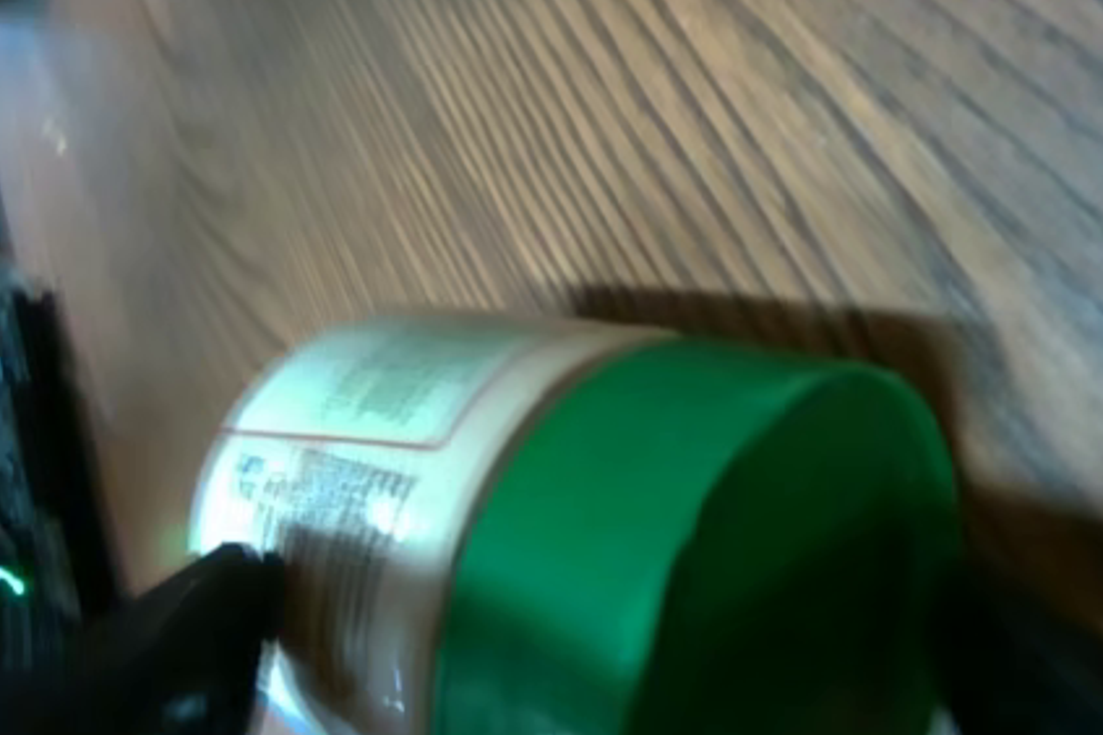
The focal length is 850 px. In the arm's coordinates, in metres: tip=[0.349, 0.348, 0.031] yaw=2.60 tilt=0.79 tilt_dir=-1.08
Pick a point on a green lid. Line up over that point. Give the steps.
Green lid: at (681, 533)
Where the gripper would land: (608, 590)
Offset right in the image ≈ 0.018 m
Offset up in the image ≈ 0.014 m
Image right, in the arm's axes = (cos(yaw), sin(yaw)) = (cos(2.60), sin(2.60)) = (-0.857, 0.516)
Image up, in the arm's axes = (-sin(yaw), cos(yaw)) = (-0.516, -0.857)
Move = offset right × image right + offset up × image up = 0.018 × (-0.857, 0.516) + 0.014 × (-0.516, -0.857) = (-0.023, -0.003) m
Goal = tip + move = (0.349, 0.348) + (-0.023, -0.003) = (0.326, 0.345) m
Length of the move = √((-0.023)² + (-0.003)²) = 0.023 m
Lined up before the move (within 0.02 m)? 0.023 ≥ 0.02, so no
